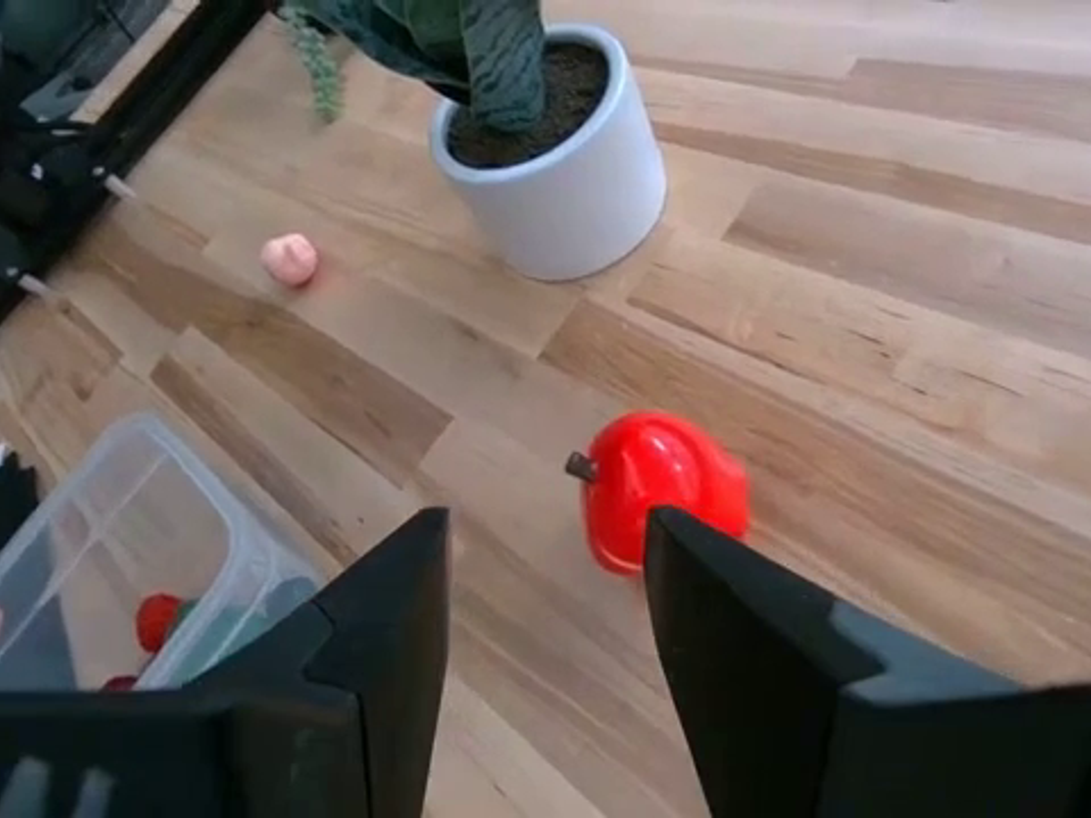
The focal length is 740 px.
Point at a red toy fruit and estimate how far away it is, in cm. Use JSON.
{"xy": [658, 464], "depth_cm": 24.8}
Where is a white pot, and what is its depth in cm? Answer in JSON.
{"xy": [567, 207], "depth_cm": 32.2}
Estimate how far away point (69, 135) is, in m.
0.634
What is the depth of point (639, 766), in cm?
25.6
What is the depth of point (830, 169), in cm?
33.0
